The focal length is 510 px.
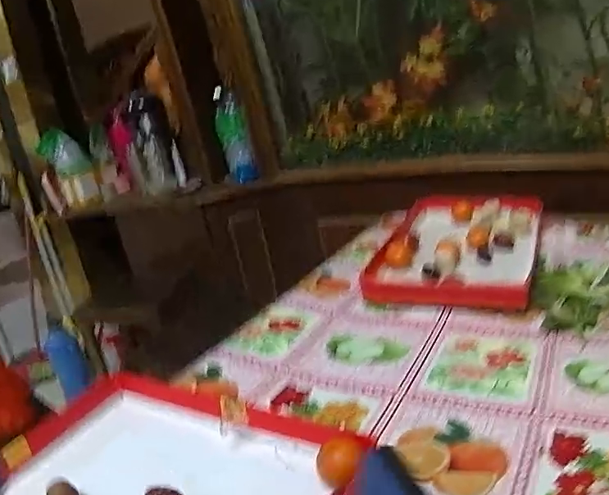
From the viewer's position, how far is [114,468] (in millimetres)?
345

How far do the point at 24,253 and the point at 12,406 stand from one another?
435.0cm

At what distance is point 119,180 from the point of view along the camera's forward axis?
2.013m

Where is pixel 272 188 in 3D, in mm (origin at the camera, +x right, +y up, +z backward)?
(-101, 195, -1654)

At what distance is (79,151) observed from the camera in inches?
76.46

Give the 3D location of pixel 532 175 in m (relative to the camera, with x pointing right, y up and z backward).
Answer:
(0.635, 0.209, -1.281)

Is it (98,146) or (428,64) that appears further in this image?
(98,146)

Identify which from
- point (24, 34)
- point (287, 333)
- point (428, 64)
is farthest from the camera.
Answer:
point (24, 34)

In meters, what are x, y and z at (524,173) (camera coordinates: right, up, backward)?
(0.615, 0.215, -1.290)

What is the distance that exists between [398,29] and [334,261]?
0.963m

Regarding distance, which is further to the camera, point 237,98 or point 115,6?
point 115,6

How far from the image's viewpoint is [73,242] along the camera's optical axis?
81.28 inches

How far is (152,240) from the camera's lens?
1.756 m

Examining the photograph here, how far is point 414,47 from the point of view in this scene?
4.505 feet

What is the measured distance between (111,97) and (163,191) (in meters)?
0.704

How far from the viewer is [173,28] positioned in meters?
1.607

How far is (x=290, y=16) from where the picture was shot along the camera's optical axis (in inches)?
59.35

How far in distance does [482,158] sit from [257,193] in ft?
2.404

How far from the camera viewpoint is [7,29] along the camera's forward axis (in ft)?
5.872

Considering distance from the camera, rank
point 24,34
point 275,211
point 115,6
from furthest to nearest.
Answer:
1. point 115,6
2. point 24,34
3. point 275,211

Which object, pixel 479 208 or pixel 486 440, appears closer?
pixel 486 440

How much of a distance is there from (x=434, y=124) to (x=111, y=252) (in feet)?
5.079

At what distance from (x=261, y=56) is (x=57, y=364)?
139.1 cm
